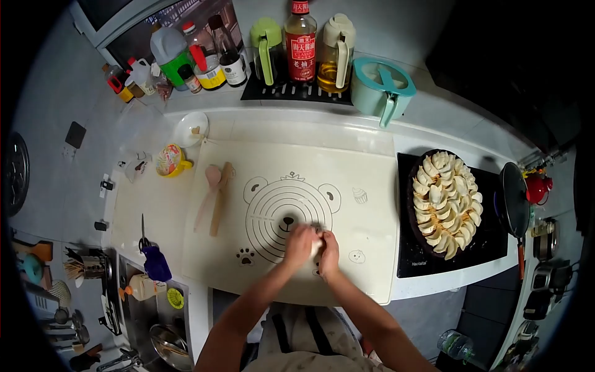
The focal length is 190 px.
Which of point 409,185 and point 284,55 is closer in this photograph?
point 284,55

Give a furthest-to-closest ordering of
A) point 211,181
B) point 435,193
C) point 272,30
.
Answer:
1. point 211,181
2. point 435,193
3. point 272,30

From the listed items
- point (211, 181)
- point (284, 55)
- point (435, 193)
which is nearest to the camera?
point (284, 55)

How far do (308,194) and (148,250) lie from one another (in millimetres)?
644

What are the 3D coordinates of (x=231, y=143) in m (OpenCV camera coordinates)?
(-0.235, -0.157, 0.642)

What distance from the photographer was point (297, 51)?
31.7 cm

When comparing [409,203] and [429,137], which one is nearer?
[409,203]

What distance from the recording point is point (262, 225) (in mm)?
574

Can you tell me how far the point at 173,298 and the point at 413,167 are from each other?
1.17 m

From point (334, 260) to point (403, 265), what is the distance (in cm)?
27.7

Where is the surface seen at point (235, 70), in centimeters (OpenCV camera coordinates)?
(-18.5, -35.0, 47.0)

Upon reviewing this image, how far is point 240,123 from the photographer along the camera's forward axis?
2.166 ft

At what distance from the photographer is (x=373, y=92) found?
0.32 m

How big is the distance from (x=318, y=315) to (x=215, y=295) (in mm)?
421

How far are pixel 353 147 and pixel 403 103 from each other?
0.28 metres

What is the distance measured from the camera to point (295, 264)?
1.386ft

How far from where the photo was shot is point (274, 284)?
0.39 m

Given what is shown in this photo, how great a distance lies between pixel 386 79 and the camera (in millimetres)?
323

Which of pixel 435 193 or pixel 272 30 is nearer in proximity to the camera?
pixel 272 30

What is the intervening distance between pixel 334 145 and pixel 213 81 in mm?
458

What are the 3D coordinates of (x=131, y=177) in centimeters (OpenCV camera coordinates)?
(-69.7, -4.3, 57.1)

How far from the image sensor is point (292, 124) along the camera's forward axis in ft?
2.16

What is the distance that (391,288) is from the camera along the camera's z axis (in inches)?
19.64
